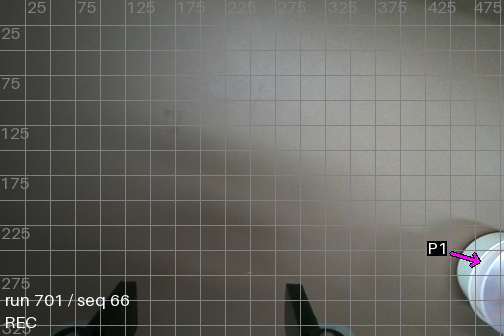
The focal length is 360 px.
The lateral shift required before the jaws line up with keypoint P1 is 31 cm to the right.
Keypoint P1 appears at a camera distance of 43 cm.
